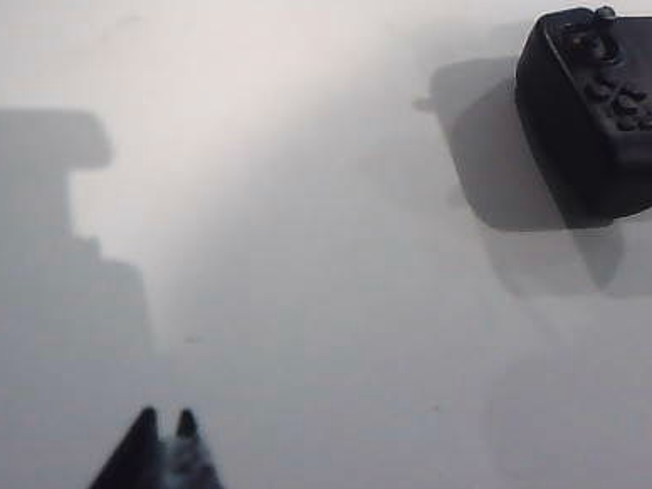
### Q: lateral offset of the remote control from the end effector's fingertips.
For the remote control: 17.8 centimetres right.

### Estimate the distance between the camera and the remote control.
Estimated at 33.2 centimetres.

